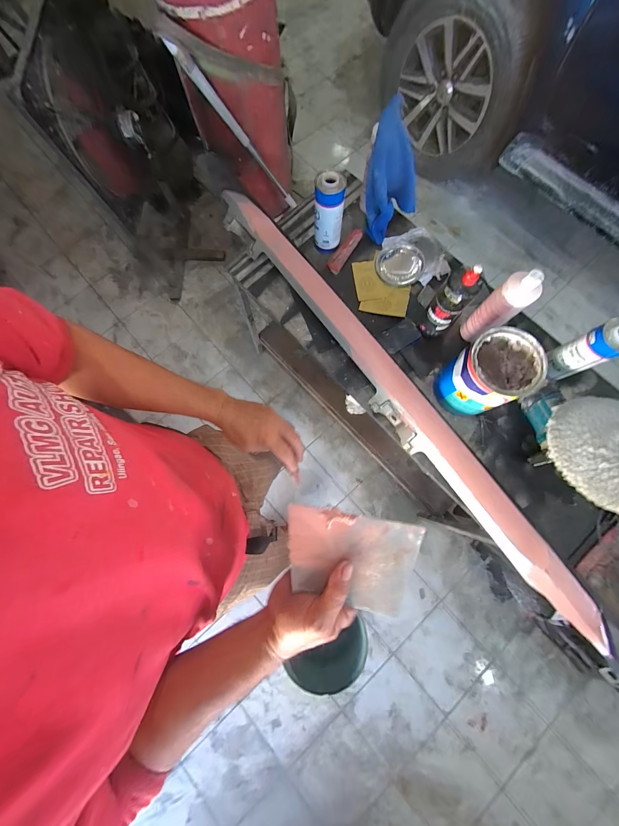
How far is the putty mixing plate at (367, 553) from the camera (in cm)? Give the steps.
Opposite edges: (288, 542), (414, 567)
True size: about 14.0 cm
Size in pixels = sqrt((414 - 288)^2 + (567 - 542)^2) = 128 px
Focal length: about 280 px
Distance = focal length * true size / size in pixels = 280 * 14.0 / 128 = 30.6 cm
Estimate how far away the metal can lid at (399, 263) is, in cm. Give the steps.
Opposite edges: (374, 265), (424, 265)
True size: about 16.1 cm
Size in pixels = 424 - 374 = 50 px
Distance = focal length * true size / size in pixels = 280 * 16.1 / 50 = 90.2 cm
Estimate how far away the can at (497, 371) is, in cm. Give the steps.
Opposite edges: (448, 411), (536, 340)
True size: about 29.5 cm
Size in pixels = sqrt((536 - 448)^2 + (411 - 340)^2) = 113 px
Distance = focal length * true size / size in pixels = 280 * 29.5 / 113 = 73.1 cm
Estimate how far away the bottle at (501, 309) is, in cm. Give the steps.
Opposite edges: (460, 336), (543, 273)
True size: about 27.5 cm
Size in pixels = sqrt((543 - 460)^2 + (336 - 273)^2) = 104 px
Distance = focal length * true size / size in pixels = 280 * 27.5 / 104 = 74.0 cm
